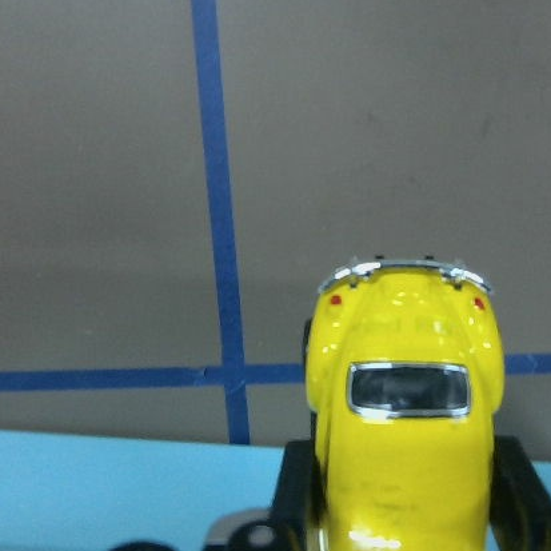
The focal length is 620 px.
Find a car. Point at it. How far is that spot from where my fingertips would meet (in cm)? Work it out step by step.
Where the fingertips would meet: pixel (402, 478), depth ~ 16.0 cm
Car: pixel (403, 351), depth ~ 14.1 cm
Ahead = object depth - fingertip depth = 14.1 - 16.0 = -1.9 cm
Right of the fingertips ~ -0.1 cm
Down from the fingertips ~ -3.6 cm
Straight-line distance = sqrt(ahead**2 + right**2 + down**2) = sqrt((-1.9)**2 + (-0.1)**2 + (-3.6)**2) = 4.1 cm
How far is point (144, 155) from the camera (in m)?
0.262
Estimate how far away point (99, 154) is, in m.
0.263
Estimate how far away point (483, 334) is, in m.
0.151
